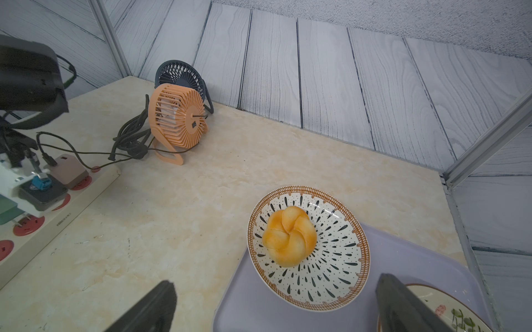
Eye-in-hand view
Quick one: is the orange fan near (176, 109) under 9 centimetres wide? No
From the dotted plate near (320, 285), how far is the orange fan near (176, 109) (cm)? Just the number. 39.6
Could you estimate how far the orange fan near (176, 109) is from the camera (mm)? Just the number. 379
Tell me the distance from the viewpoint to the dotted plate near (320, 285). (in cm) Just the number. 28.1
